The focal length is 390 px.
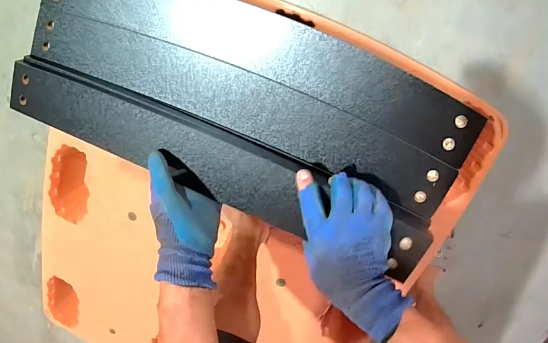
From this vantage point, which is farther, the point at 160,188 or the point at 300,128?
the point at 300,128

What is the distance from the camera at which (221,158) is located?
0.446 m

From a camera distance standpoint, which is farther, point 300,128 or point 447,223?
point 447,223

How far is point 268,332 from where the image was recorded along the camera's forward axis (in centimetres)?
96.9

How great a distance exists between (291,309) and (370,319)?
0.598m

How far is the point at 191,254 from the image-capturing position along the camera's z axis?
396mm

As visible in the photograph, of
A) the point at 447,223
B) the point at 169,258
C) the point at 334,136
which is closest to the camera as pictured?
the point at 169,258

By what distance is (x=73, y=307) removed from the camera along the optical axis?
3.524 feet

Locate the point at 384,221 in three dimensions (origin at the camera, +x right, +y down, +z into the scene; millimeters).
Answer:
(122, 53, 413)

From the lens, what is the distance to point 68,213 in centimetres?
95.3

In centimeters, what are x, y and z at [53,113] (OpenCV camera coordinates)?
(-29.7, -8.7, 46.2)

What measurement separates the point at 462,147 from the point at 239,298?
1.338 feet

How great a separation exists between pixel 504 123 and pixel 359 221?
0.537 m

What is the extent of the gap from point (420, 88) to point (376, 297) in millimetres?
244

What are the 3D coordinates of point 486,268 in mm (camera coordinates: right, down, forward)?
(625, 265, 987)

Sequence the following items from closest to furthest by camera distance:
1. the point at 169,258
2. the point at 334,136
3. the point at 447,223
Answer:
the point at 169,258
the point at 334,136
the point at 447,223

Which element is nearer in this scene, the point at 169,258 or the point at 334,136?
the point at 169,258

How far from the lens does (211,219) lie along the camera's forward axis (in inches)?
17.78

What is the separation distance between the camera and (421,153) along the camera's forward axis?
0.459 metres

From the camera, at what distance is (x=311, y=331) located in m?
0.961

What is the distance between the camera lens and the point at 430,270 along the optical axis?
95.2 cm

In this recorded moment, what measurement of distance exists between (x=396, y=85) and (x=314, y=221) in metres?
0.184

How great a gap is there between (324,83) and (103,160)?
665 millimetres
